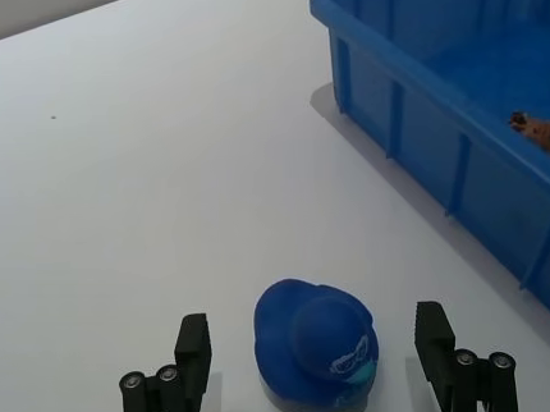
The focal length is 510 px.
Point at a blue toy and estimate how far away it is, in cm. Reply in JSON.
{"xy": [315, 338], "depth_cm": 16.2}
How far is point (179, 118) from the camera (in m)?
0.293
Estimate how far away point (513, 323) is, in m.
0.194
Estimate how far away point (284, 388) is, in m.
0.171
